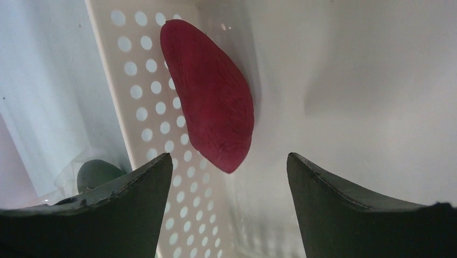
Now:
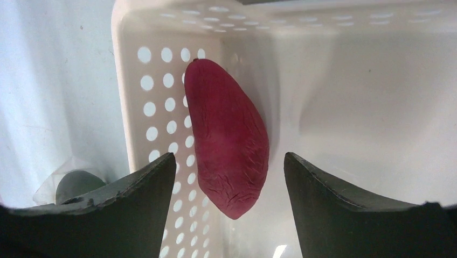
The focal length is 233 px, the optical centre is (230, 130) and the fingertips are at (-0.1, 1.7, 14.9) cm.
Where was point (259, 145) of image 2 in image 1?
[238, 94]
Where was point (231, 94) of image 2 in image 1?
[203, 47]
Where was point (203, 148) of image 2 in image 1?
[186, 102]
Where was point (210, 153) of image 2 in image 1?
[192, 107]
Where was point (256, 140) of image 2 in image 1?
[233, 88]
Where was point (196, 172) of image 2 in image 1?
[186, 131]
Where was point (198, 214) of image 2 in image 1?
[197, 176]
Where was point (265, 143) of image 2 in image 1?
[245, 92]
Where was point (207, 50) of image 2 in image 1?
[183, 16]
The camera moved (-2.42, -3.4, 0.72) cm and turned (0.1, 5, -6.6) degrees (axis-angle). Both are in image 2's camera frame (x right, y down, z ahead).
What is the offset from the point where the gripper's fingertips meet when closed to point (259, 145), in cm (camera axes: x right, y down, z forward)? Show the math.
Same point in image 1: (238, 94)
Lens distortion: small
Without the rotation = (238, 94) rotated by (-0.1, -5, 6.6) degrees = (222, 94)
Shift in y = 94 - 145 = -51 px
Pixels from centre = 94 - 130 = -36 px
Depth = (focal length * move down - pixels from centre * move ahead) / shift = (233 * (-3.4) - (-36) * 0.72) / (-51) = (-792.2 - (-25.92)) / (-51) = -766.28 / (-51) = 15.0 cm
Right of the camera = (x - centre x) * depth / focal length = (259 - 230) * 15.0 / 233 = 1.9 cm
Down from the camera = (y - centre y) * depth / focal length = (145 - 130) * 15.0 / 233 = 1.0 cm
From the fingertips = (right, down, depth) - fingertips = (1.9, 1.0, 15.0) - (-0.1, 1.7, 14.9) = (2.0, -0.7, 0.1) cm
If I closed now, would that point be between the fingertips? maybe
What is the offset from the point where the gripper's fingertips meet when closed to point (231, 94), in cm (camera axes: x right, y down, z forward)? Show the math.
Same point in image 1: (203, 47)
Lens distortion: small
Without the rotation = (203, 47) rotated by (-0.1, -5, 6.6) degrees = (192, 43)
Shift in y = 43 - 94 = -51 px
Pixels from centre = 43 - 130 = -87 px
Depth = (focal length * move down - pixels from centre * move ahead) / shift = (233 * (-3.4) - (-87) * 0.72) / (-51) = (-792.2 - (-62.64)) / (-51) = -729.56 / (-51) = 14.3 cm
Right of the camera = (x - centre x) * depth / focal length = (231 - 230) * 14.3 / 233 = 0.1 cm
Down from the camera = (y - centre y) * depth / focal length = (94 - 130) * 14.3 / 233 = -2.2 cm
From the fingertips = (right, down, depth) - fingertips = (0.1, -2.2, 14.3) - (-0.1, 1.7, 14.9) = (0.2, -3.9, -0.6) cm
If I closed now, would that point be between the fingertips? no
